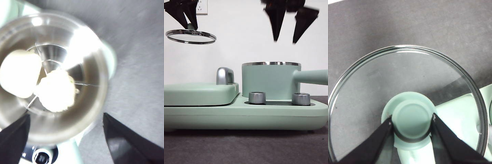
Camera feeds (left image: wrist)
What's the camera depth reading for the pleated bun at (55,90)? Round it.
=> 0.20m
Do you know how wide the smooth bun at (19,73) is? Round it.
=> 0.05m
what is distance of the smooth bun at (19,73) to the camera
Round it.
=> 0.19m
